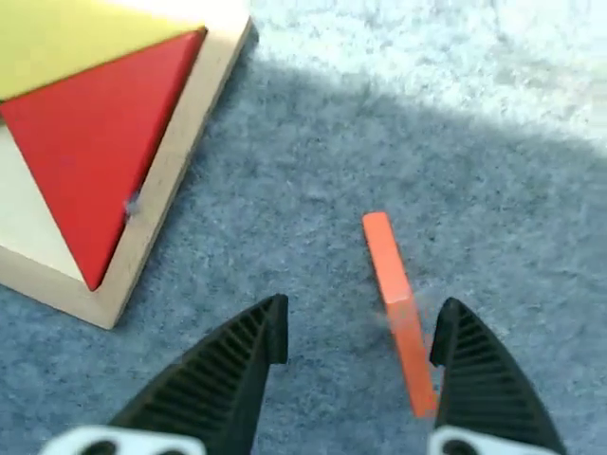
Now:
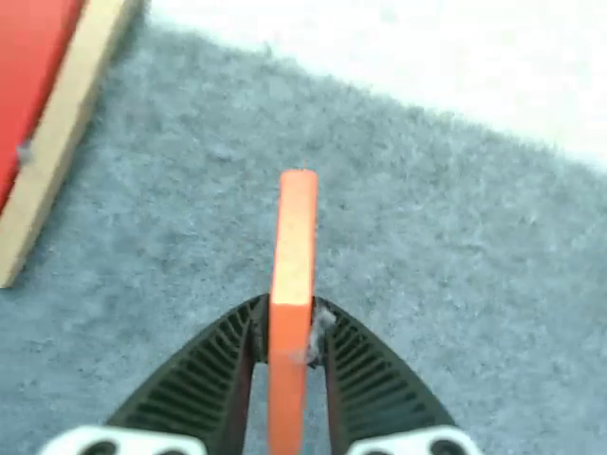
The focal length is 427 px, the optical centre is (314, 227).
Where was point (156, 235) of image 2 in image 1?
[249, 273]
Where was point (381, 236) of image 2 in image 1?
[471, 266]
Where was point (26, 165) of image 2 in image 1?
[133, 216]
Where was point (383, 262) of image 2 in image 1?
[473, 290]
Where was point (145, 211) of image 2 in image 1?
[239, 252]
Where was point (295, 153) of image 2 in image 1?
[386, 191]
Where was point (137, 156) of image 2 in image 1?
[233, 201]
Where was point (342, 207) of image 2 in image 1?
[432, 239]
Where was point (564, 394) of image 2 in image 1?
out of view
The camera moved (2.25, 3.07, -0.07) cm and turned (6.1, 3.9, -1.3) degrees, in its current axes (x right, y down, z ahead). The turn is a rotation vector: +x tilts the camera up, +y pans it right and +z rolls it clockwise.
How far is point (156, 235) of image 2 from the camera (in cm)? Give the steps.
Same point in image 1: (249, 273)
Lens distortion: small
Corrected for the turn = (249, 273) rotated by (-6.1, -3.9, 1.3) degrees = (216, 319)
Shift in y = 319 - 235 = 84 px
Pixels from centre = 319 - 227 = 92 px
Depth = (focal length · move down - pixels from centre · move ahead) / shift = (427 · 3.07 - 92 · (-0.07)) / 84 = (1310.89 - (-6.44)) / 84 = 1317.33 / 84 = 15.7 cm
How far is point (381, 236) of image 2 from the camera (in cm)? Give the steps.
Same point in image 1: (471, 266)
Lens distortion: small
Corrected for the turn = (471, 266) rotated by (-6.1, -3.9, 1.3) degrees = (440, 314)
Shift in y = 314 - 236 = 78 px
Pixels from centre = 314 - 227 = 87 px
Depth = (focal length · move down - pixels from centre · move ahead) / shift = (427 · 3.07 - 87 · (-0.07)) / 78 = (1310.89 - (-6.09)) / 78 = 1316.98 / 78 = 16.9 cm
